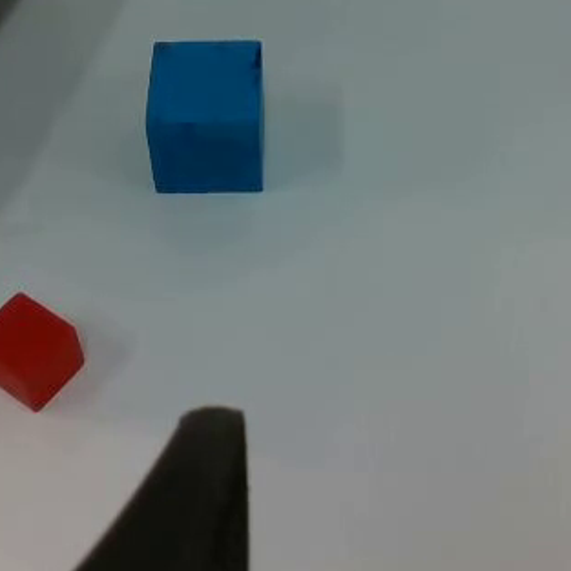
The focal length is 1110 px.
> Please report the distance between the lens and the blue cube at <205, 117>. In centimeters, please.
46.9 centimeters
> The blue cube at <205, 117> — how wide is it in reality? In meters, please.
0.049 meters
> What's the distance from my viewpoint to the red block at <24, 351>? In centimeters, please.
42.5 centimeters
